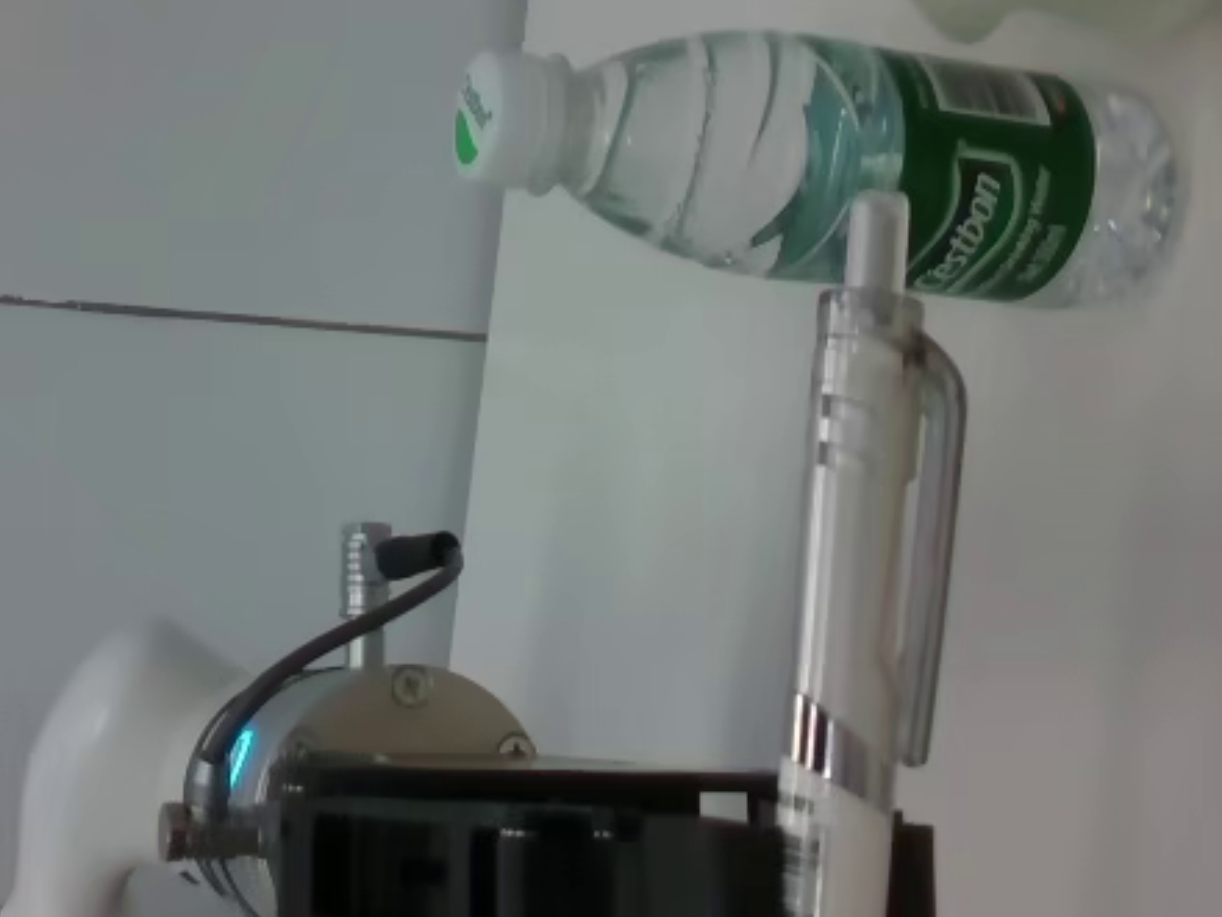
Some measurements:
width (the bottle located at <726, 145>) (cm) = 5.6
